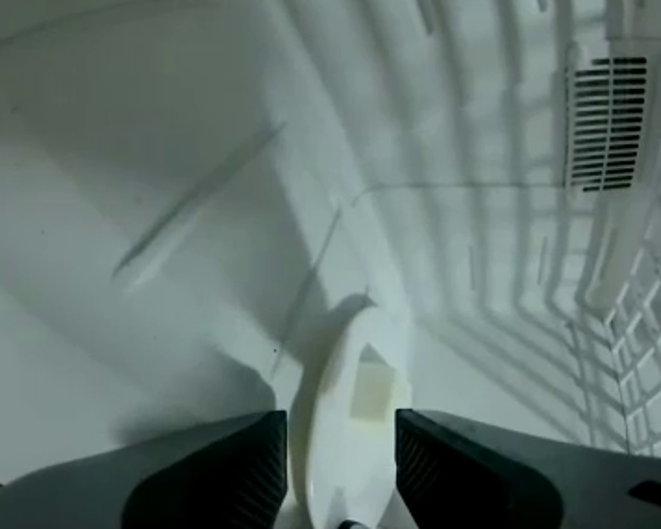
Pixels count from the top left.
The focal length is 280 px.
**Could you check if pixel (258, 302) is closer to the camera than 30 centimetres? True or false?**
true

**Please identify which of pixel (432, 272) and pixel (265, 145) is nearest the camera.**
pixel (265, 145)

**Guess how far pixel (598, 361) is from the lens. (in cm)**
18 centimetres

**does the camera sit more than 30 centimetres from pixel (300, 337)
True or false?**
false

